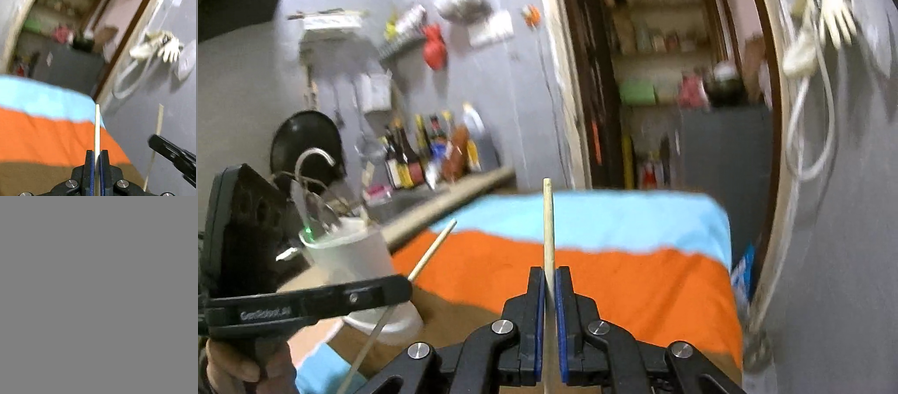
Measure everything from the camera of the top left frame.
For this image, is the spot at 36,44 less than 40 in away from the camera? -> No
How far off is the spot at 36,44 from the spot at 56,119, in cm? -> 177.1 cm
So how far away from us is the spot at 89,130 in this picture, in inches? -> 15.1 in
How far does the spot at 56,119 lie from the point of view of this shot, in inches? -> 14.4 in
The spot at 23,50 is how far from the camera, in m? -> 1.722 m
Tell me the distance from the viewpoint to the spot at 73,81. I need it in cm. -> 129.8 cm
